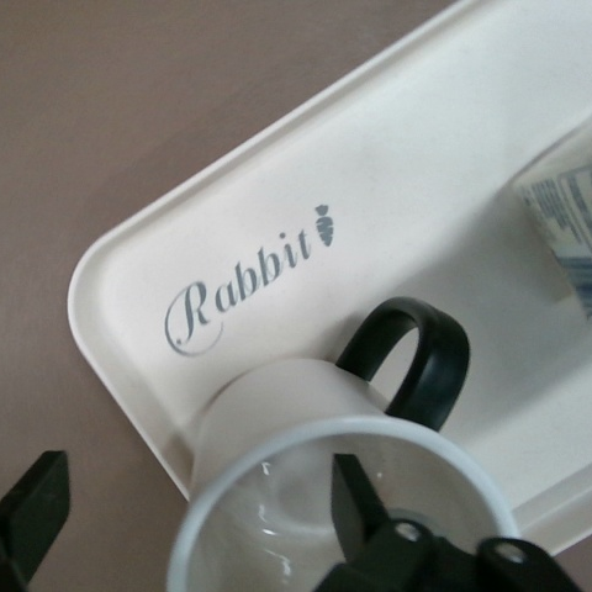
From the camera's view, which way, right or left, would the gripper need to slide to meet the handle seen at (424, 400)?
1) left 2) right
2
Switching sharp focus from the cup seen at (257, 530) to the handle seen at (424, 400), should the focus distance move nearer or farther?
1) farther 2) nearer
2
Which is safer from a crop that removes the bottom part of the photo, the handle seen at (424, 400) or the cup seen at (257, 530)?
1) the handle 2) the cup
1
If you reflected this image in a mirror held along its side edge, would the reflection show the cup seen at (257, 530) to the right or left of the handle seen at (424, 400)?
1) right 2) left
1
